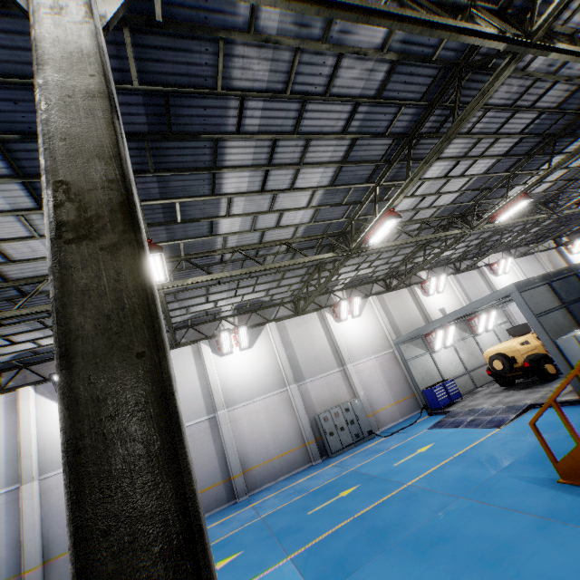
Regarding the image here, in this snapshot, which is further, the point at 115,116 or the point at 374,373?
the point at 374,373

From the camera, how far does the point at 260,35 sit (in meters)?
4.92

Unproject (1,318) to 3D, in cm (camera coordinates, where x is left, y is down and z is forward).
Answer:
(778, 77, 782)

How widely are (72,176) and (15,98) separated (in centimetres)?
496

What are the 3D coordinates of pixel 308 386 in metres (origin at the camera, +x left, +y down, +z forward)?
(-1.09, 5.66, 17.00)

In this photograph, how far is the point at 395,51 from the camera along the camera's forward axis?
607 cm

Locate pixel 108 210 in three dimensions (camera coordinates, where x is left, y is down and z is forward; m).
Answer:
(1.00, -0.44, 1.59)

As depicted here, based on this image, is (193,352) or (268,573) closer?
(268,573)

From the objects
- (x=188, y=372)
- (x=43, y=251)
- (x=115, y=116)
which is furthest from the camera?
(x=188, y=372)

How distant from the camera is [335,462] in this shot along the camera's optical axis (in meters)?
14.1

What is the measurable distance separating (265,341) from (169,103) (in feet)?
45.1

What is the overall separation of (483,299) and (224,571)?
12954 mm

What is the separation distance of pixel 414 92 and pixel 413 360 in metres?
14.3

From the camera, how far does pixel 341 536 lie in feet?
24.1

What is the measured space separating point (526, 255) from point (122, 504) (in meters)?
36.1

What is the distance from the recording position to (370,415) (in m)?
17.0

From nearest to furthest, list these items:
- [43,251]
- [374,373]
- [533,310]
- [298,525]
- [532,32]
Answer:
[532,32]
[43,251]
[298,525]
[533,310]
[374,373]

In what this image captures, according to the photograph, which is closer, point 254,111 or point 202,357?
point 254,111

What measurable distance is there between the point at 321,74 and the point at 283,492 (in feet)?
48.6

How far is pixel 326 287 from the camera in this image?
62.8 ft

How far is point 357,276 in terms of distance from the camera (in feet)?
63.6

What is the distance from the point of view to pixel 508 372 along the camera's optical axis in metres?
13.9

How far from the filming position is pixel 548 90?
28.7ft
